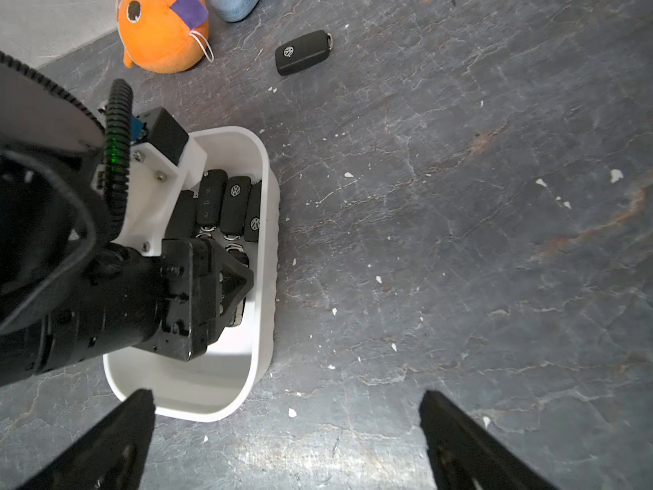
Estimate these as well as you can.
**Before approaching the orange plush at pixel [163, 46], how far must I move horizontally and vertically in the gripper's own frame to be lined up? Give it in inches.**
left 6.2in and up 5.5in

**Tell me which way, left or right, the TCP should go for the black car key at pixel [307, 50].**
right

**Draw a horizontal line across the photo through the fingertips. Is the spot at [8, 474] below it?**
yes

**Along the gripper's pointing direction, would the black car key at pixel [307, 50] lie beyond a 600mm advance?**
no

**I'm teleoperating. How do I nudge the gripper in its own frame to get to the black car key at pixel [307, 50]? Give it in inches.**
right 0.6in, up 5.3in and forward 12.5in

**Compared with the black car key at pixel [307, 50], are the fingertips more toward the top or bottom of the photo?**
bottom

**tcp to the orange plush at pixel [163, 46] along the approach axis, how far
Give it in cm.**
33.3cm

